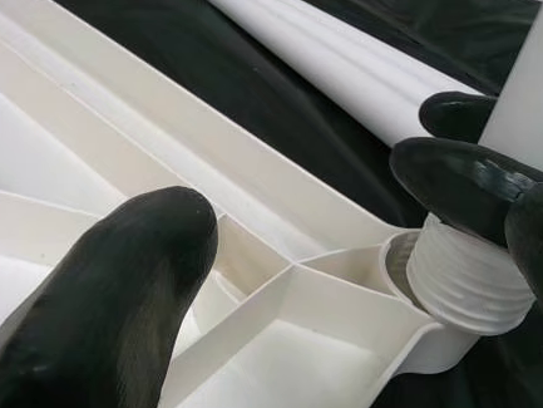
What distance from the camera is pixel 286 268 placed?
0.199 meters

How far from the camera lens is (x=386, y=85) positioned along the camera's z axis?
0.358 m

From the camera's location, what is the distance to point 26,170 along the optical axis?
0.842 feet

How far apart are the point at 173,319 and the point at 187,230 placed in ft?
0.047

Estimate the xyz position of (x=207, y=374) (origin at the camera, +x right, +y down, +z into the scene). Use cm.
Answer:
(-2.1, 5.7, 17.9)

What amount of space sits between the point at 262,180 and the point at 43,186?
104 millimetres

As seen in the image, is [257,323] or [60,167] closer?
[257,323]

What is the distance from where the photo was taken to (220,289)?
8.41 inches

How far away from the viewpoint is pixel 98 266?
69 mm

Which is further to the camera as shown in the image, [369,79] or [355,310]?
[369,79]

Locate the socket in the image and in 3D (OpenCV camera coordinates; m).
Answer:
[396, 259], at (0.054, 0.023, 0.215)

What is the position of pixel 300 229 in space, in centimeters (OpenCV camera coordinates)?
(1.5, 1.3, 26.0)

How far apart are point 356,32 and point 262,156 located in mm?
238

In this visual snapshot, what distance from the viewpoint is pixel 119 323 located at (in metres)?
0.065

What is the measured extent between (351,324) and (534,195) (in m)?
0.119

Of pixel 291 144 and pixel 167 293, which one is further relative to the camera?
pixel 291 144

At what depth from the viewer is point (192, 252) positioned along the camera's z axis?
87 mm

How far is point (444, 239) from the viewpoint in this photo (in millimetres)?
180
